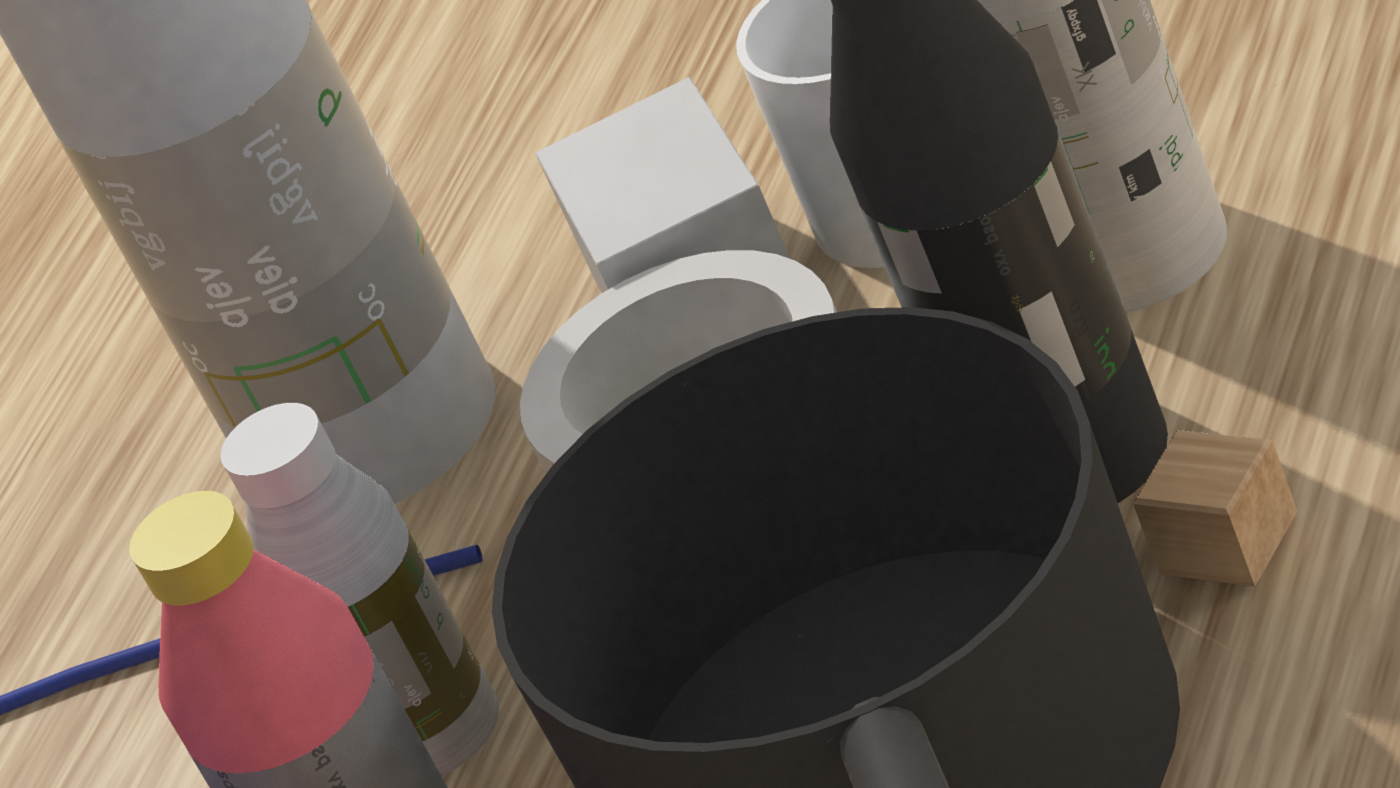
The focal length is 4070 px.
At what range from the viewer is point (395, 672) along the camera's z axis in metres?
1.183

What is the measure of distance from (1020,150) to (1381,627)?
0.165 m

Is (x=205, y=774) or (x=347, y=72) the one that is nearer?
(x=205, y=774)

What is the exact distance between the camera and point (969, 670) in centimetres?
102.8

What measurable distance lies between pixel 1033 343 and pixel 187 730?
0.263m

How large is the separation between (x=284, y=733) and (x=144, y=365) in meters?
0.372

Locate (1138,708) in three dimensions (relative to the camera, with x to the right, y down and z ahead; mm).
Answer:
(117, 84, 1087)

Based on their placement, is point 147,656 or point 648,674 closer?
point 648,674

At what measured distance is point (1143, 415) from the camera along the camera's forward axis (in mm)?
1192

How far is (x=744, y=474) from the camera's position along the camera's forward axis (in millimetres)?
1180

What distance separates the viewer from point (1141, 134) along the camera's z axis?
1.225 metres

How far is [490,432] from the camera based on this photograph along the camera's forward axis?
132.9 cm

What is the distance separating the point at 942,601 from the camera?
1183mm

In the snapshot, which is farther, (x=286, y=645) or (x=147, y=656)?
(x=147, y=656)

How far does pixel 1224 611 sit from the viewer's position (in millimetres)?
1145

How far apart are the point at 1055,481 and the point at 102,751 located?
326 mm

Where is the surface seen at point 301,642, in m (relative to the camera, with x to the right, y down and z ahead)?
(-0.106, 0.066, 1.081)
